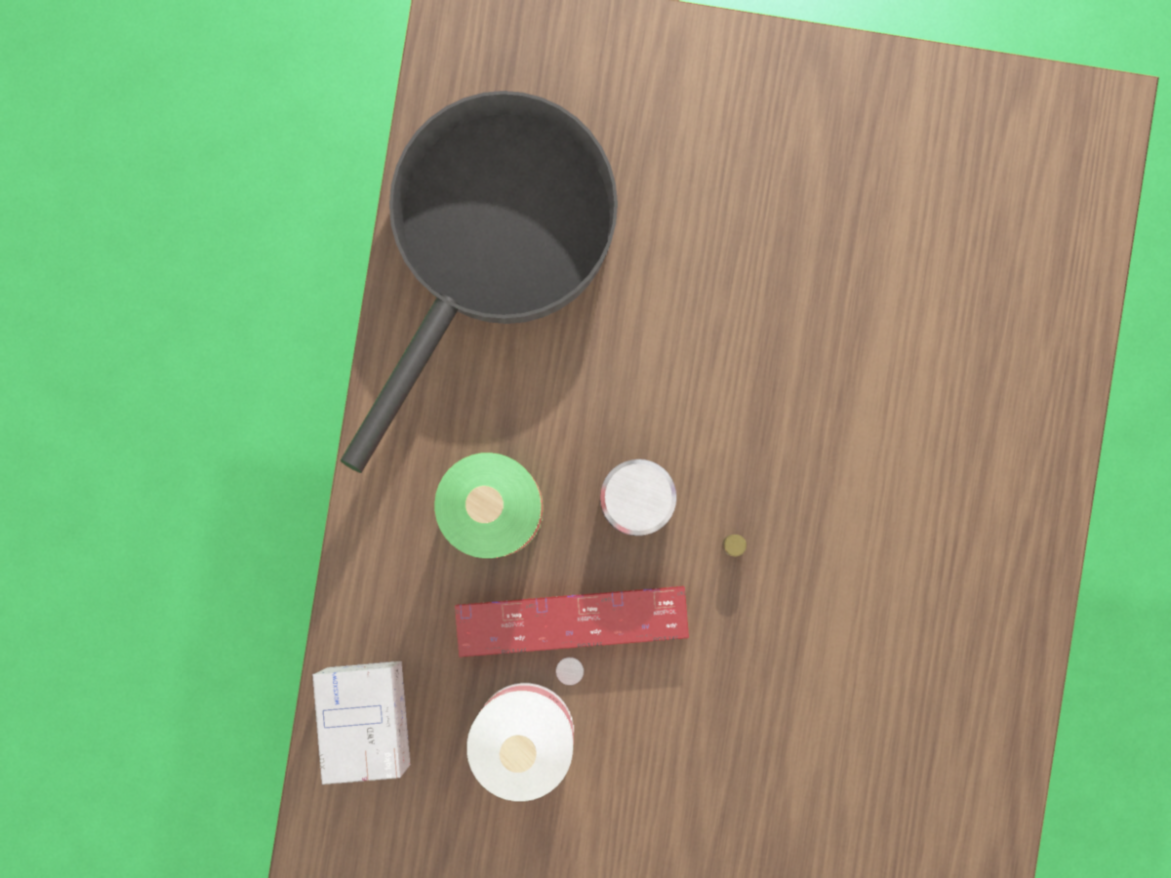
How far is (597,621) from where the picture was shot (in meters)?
2.886

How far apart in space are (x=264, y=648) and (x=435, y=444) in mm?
867

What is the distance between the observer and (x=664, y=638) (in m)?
2.885

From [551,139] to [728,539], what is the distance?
400 millimetres

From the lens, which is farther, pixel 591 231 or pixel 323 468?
pixel 323 468

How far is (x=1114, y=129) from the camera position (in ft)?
9.648

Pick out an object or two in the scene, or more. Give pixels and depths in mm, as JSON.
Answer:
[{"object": "pot", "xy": [493, 224], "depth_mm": 2934}, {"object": "box", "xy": [361, 722], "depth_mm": 2763}]

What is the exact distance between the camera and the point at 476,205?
293.5cm

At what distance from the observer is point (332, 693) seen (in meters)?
2.763

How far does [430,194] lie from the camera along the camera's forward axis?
9.629ft

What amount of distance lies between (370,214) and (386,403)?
98.0cm

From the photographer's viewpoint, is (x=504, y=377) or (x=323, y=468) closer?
(x=504, y=377)

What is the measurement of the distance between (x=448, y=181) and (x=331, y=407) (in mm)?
846

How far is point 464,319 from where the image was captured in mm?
2935

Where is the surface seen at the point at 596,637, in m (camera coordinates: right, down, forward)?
(0.010, 0.178, 2.885)

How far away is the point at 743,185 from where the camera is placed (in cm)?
293.9

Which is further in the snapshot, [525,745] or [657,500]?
[657,500]

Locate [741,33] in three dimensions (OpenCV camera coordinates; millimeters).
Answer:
(142, -370, 2944)
